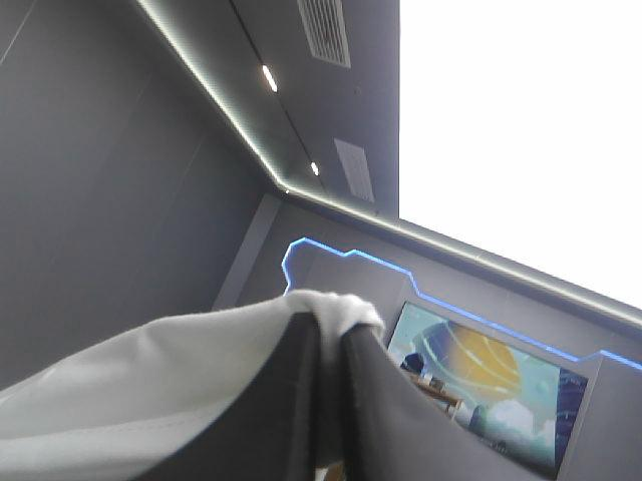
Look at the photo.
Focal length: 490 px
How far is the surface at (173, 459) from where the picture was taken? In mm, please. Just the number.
63

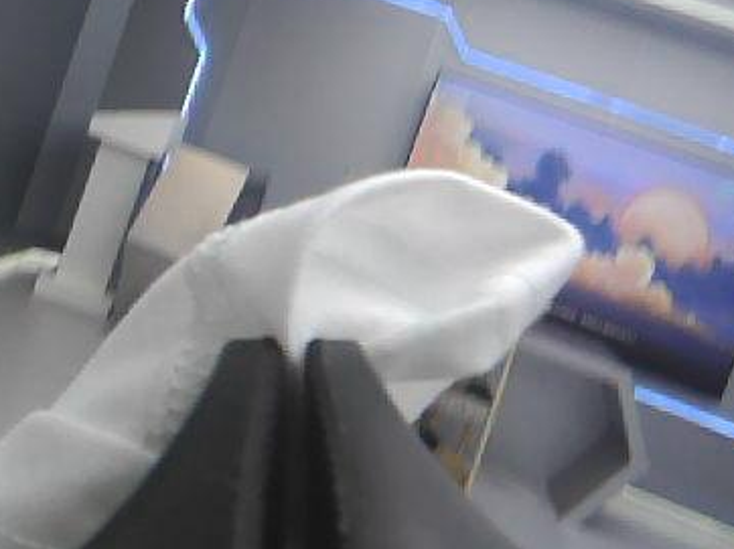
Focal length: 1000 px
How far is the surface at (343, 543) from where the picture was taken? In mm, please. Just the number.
81

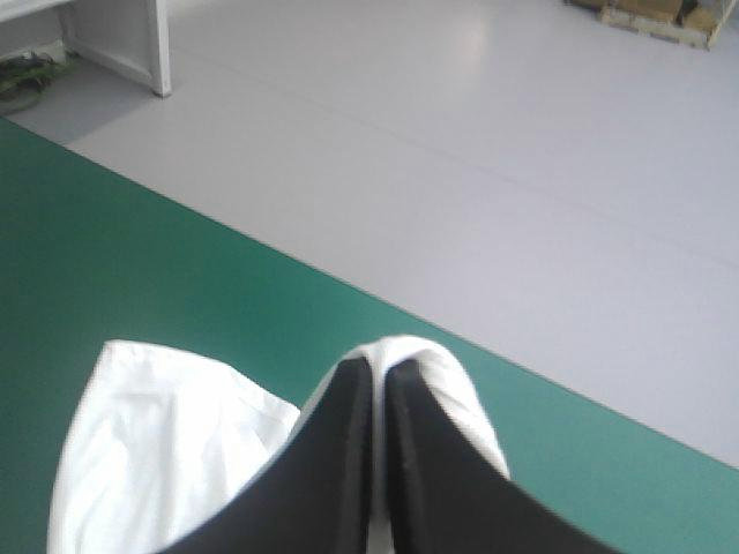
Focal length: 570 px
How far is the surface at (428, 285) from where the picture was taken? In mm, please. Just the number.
792

